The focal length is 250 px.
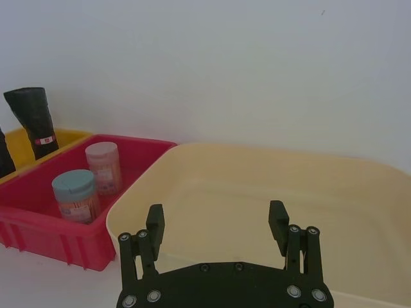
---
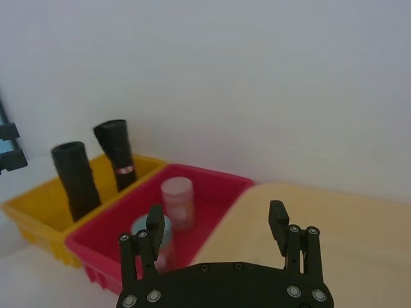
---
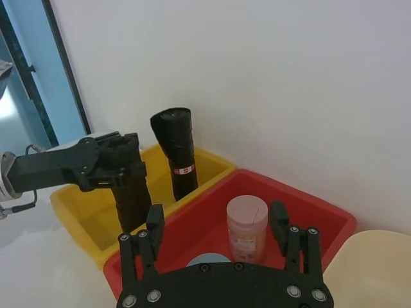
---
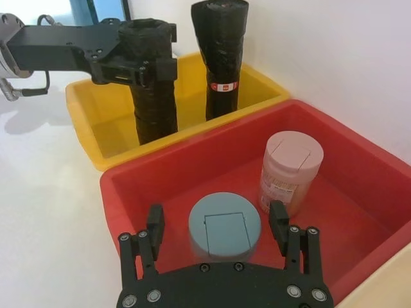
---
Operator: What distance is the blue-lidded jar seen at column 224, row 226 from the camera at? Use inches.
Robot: around 6.4 inches
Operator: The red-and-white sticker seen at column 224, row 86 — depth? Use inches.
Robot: around 12.4 inches
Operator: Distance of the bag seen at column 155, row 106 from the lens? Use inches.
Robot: around 10.4 inches
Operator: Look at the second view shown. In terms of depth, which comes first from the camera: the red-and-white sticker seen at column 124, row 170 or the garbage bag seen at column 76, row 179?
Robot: the garbage bag
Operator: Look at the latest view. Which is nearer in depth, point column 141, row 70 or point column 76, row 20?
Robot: point column 141, row 70
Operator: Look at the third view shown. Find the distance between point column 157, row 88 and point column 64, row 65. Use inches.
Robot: around 18.5 inches
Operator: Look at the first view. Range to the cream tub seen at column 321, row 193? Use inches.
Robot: around 14.7 inches
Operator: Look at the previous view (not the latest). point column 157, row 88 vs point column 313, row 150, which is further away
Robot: point column 157, row 88
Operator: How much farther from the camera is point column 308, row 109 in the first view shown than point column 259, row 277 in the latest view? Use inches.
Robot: 10.8 inches
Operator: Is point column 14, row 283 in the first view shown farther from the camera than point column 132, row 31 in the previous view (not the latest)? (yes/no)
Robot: no
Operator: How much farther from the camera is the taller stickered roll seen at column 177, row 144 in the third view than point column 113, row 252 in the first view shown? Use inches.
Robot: 3.1 inches
